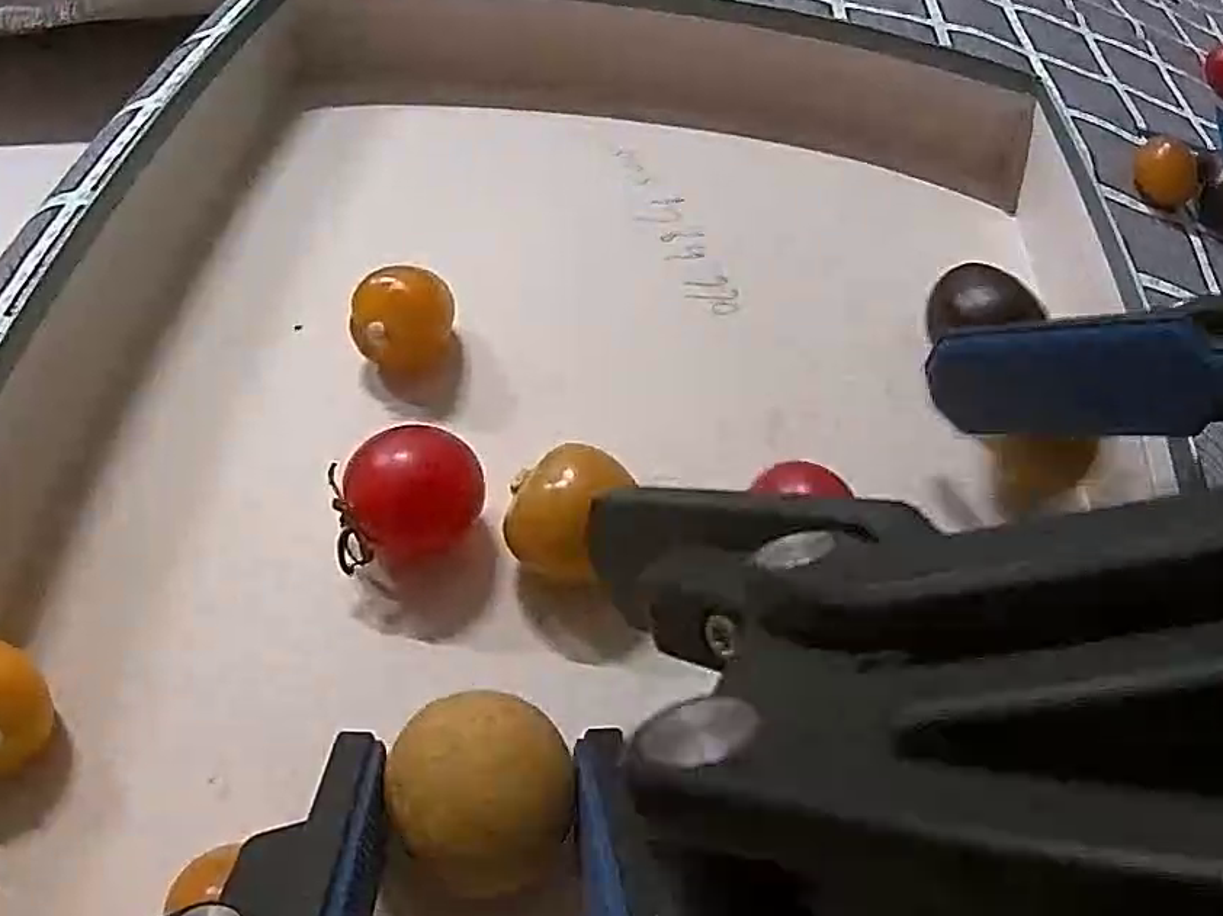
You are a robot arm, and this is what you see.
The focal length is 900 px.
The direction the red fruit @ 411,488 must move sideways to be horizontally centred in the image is right.
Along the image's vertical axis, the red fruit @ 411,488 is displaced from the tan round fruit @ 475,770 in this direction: up.
